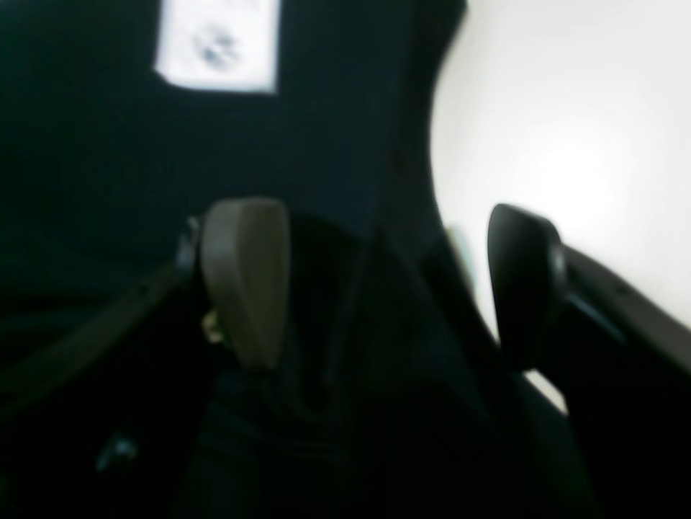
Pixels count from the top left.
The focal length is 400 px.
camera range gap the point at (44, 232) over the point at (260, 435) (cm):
2
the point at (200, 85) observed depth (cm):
13
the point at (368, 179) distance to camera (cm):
12
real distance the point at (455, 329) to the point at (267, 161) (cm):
8
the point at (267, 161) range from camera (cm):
13
